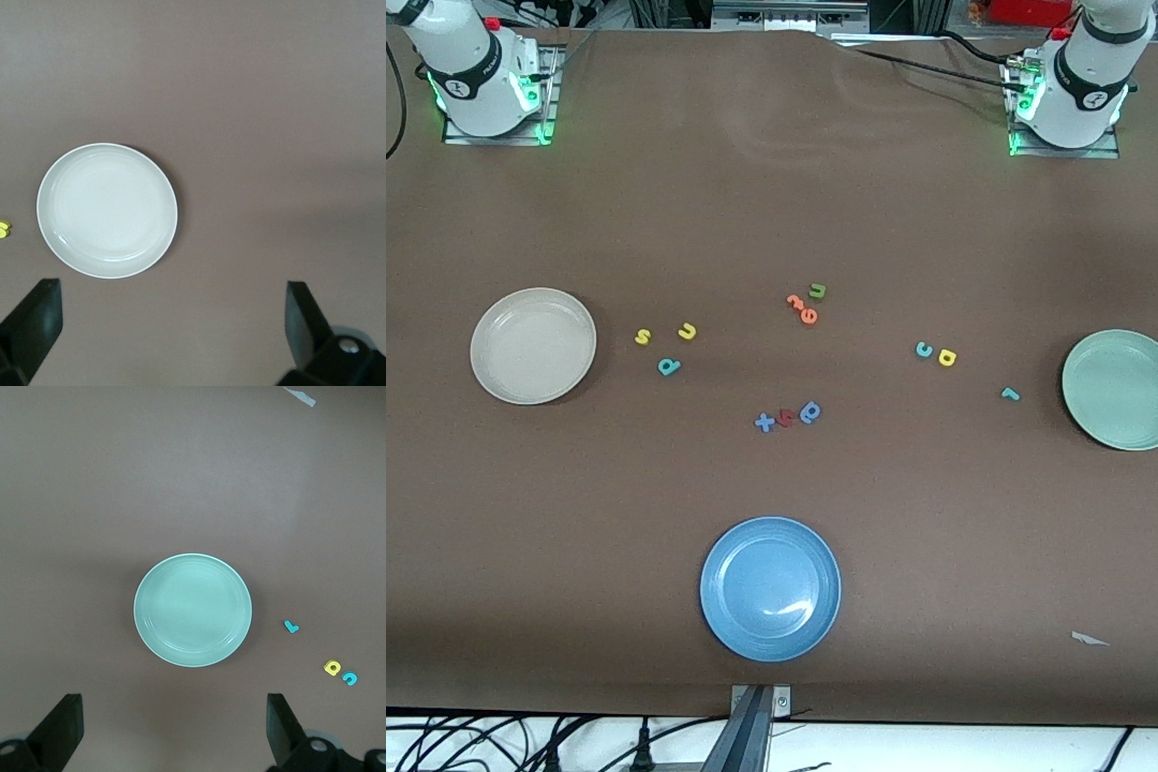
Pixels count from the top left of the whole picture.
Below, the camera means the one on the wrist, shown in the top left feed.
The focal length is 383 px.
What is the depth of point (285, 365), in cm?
59.4
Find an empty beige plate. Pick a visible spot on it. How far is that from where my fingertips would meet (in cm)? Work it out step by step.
Where the fingertips would meet: pixel (177, 289), depth ≈ 16.4 cm
Empty beige plate: pixel (107, 210), depth ≈ 55.2 cm
Ahead = object depth − fingertip depth = 55.2 − 16.4 = 38.8 cm
Right of the fingertips ≈ -12.6 cm
Down from the fingertips ≈ 2.7 cm
Straight-line distance = √(ahead² + right² + down²) = √(38.8² + (-12.6)² + 2.7²) = 40.9 cm
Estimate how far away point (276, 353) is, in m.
0.590
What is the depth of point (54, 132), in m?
0.540
